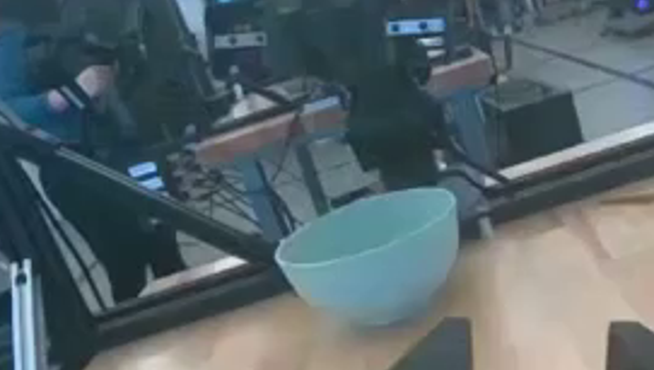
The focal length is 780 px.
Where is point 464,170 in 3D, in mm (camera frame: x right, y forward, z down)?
(139, 782, -14)

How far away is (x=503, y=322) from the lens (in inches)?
22.15

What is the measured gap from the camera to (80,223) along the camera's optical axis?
842 millimetres

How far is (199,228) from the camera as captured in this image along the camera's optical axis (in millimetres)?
796

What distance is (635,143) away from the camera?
807 mm

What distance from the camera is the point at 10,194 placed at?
2.585ft

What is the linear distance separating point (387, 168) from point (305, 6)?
184mm

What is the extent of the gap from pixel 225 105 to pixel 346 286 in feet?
6.488

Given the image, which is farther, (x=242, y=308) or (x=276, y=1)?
(x=242, y=308)

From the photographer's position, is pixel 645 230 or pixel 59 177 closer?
pixel 645 230

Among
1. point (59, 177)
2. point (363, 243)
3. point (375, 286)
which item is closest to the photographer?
point (375, 286)

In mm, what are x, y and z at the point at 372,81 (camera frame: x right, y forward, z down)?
(37, 610, -78)

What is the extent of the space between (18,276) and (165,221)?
146 mm

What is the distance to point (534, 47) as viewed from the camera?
4.690 m

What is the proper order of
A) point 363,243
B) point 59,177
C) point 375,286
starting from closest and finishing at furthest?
point 375,286, point 363,243, point 59,177

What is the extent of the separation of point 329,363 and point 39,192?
366mm

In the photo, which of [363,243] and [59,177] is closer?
[363,243]

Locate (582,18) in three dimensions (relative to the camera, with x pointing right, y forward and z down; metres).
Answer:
(1.570, 4.720, -1.023)

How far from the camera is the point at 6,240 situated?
799 mm

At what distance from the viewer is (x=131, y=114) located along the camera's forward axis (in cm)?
241.0

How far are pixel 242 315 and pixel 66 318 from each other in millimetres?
173

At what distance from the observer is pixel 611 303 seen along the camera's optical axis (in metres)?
0.529

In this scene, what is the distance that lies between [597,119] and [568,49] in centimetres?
123.0
